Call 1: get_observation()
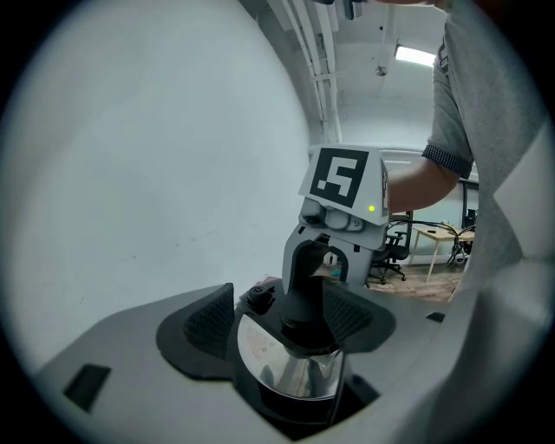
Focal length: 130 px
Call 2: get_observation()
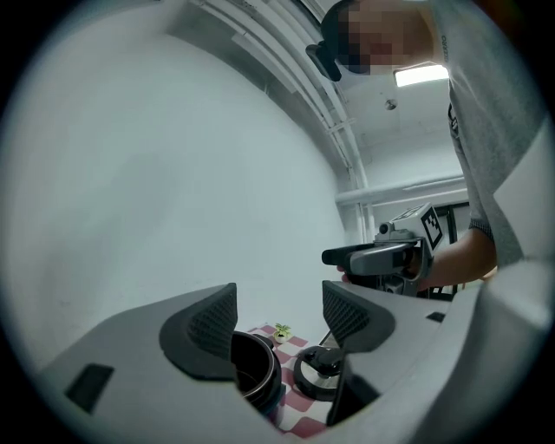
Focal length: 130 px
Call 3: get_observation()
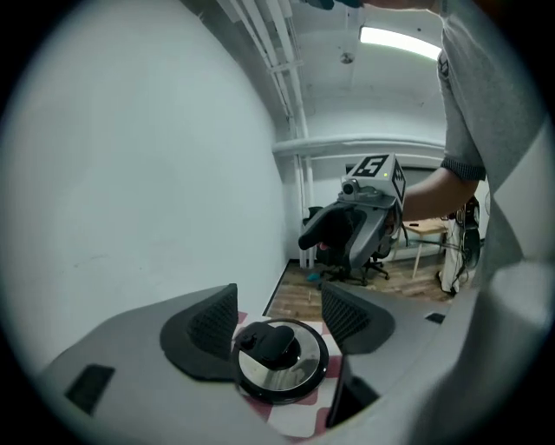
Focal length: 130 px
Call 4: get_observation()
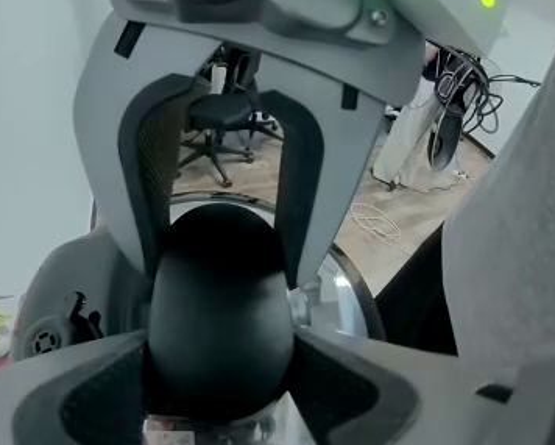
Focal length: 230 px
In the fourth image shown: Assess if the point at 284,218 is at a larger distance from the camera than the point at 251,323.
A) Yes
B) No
A

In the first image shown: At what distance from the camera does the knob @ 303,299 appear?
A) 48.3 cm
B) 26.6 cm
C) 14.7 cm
C

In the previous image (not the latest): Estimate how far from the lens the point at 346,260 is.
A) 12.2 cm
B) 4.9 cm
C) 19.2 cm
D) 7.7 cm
A

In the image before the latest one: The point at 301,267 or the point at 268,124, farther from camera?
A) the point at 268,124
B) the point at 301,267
B

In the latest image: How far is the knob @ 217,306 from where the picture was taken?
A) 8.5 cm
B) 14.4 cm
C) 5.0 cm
A

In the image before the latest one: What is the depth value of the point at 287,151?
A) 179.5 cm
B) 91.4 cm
A

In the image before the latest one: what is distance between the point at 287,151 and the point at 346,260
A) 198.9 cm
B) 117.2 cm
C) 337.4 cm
A

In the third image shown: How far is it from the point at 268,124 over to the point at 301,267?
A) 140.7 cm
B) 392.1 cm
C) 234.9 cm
C

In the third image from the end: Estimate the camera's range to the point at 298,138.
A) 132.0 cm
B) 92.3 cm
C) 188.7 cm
A

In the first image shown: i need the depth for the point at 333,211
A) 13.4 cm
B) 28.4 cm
A

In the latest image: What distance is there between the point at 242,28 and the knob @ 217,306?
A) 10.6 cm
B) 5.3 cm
A

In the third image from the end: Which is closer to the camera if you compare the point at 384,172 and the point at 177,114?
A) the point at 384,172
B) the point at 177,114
B

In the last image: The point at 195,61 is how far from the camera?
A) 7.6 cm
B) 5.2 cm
A

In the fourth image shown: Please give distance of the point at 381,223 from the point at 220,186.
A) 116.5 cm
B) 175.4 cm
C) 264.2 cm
A

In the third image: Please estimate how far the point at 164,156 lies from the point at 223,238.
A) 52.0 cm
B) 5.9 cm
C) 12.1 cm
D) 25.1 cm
A

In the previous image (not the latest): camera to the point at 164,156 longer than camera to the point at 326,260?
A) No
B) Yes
A

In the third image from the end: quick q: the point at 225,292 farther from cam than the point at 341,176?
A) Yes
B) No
B

